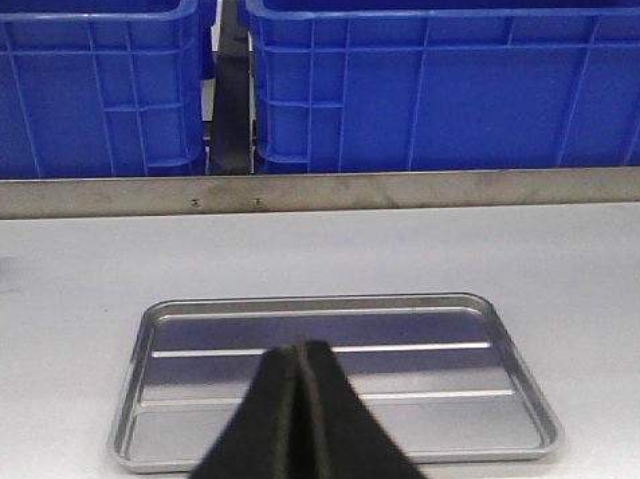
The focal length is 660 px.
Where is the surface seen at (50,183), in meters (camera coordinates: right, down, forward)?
(-0.238, -0.050, 0.573)

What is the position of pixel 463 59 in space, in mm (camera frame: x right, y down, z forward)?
(118, -149, 549)

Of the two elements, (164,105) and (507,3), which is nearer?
(164,105)

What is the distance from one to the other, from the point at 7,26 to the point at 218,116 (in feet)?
0.780

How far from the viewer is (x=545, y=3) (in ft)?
2.750

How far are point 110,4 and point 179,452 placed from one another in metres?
0.617

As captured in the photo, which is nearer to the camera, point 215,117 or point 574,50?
point 574,50

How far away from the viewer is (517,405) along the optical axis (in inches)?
15.28

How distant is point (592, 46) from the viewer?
0.546 m

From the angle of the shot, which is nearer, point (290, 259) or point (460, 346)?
point (460, 346)

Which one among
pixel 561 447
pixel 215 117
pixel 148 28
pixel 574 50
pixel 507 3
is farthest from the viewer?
pixel 507 3

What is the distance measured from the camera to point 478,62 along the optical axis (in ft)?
1.809

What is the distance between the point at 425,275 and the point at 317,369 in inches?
16.46

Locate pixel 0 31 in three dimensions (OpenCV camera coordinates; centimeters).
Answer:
(-24.8, -16.1, 49.9)

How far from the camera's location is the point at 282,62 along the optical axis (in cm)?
54.0

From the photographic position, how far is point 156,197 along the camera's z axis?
0.591 meters

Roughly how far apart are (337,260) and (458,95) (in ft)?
0.588

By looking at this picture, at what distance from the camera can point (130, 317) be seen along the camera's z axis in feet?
1.493

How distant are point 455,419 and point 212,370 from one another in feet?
0.474

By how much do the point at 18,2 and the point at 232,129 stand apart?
0.341 meters

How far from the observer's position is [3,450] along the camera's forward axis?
34.8 cm

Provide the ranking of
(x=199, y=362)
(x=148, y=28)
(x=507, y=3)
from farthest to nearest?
1. (x=507, y=3)
2. (x=148, y=28)
3. (x=199, y=362)

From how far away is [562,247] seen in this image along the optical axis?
555mm
